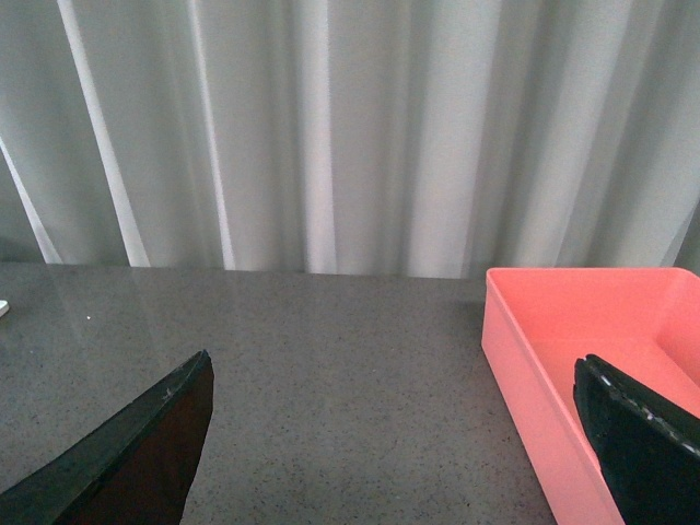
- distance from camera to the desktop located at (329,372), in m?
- Close to 0.508 m.
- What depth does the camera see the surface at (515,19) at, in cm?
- It's roughly 52.7 cm from the lens.
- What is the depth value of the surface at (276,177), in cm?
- Its depth is about 67.1 cm.
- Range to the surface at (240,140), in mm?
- It's 613 mm away.
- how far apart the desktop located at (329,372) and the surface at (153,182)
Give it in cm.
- Best guess: 40.6 cm.
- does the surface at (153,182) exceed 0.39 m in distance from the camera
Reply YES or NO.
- YES.
